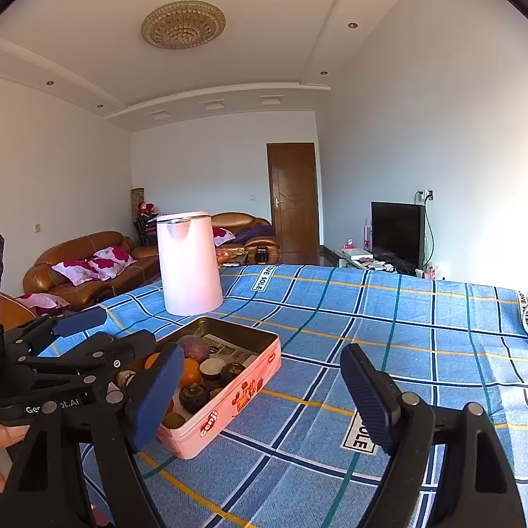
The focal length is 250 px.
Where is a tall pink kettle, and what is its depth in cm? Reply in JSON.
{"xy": [189, 263], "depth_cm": 49.5}
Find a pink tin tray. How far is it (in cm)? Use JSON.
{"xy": [241, 400], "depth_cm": 25.6}
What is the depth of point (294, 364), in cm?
33.5
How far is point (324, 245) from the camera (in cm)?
457.2
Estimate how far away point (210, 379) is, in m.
0.282
